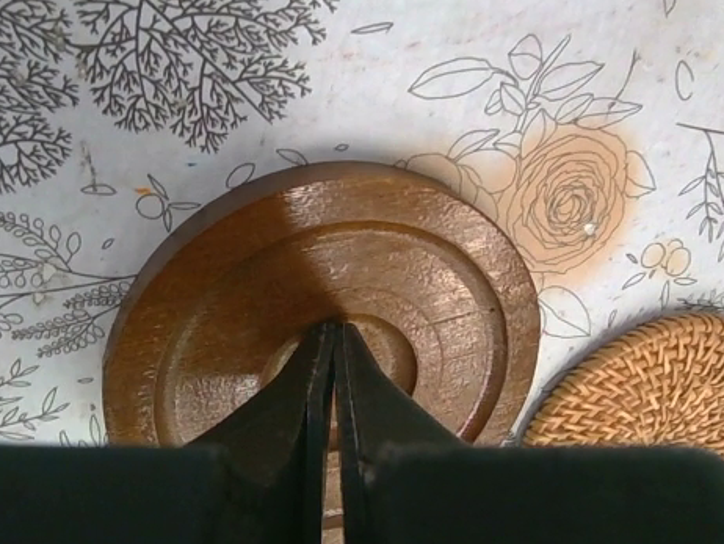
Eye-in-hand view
Would you say the spot at pixel (386, 209) is behind the spot at pixel (699, 425), depth-wise, from the camera's view?
[A] Yes
[B] No
B
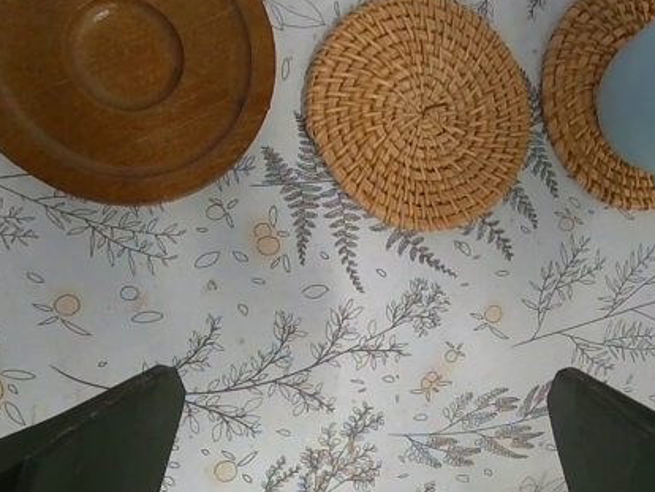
Would you say the spot at pixel (609, 486) is behind the spot at pixel (342, 271), depth-wise, from the camera's view?
[A] No
[B] Yes
A
